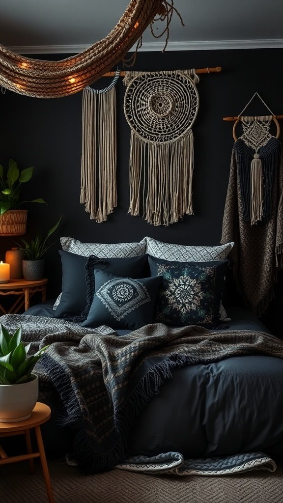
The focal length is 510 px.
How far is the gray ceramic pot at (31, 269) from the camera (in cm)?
407.0
